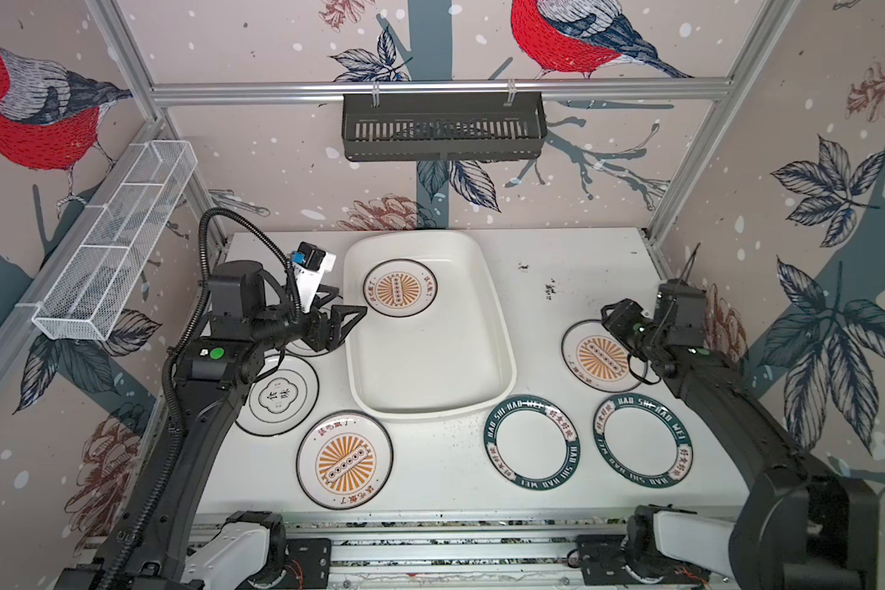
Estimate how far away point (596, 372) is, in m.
0.97
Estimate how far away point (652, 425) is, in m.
0.90
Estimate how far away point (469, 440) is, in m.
0.88
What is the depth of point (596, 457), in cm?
85.7
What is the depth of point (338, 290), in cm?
75.1
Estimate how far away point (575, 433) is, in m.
0.87
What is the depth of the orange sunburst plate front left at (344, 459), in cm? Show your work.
Edges: (296, 459), (393, 459)
Actual span ≈ 18.2 cm
Apparent span = 393 − 296 = 97 px
Focal length ≈ 460 px
Depth = focal length × actual span / apparent span = 460 × 18.2 / 97 = 86.3 cm
